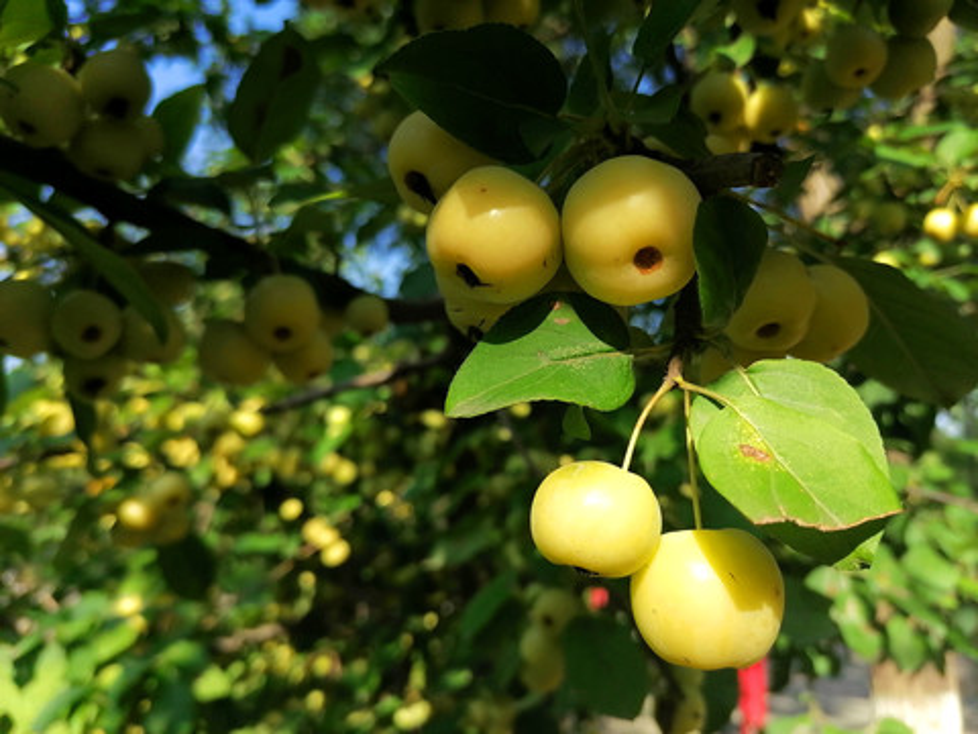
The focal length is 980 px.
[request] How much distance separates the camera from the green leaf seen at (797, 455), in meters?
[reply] The green leaf seen at (797, 455) sits about 0.166 meters away.
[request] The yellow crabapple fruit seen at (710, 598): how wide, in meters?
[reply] Somewhere near 0.027 meters.
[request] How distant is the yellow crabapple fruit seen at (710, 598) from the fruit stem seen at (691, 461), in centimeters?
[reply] Looks like 2.8 centimeters.
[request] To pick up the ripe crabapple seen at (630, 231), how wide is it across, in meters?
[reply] Looks like 0.027 meters.
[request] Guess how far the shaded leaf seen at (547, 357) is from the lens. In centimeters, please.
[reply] It's roughly 18.3 centimeters from the lens.
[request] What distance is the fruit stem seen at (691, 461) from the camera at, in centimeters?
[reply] Its depth is about 18.9 centimeters.
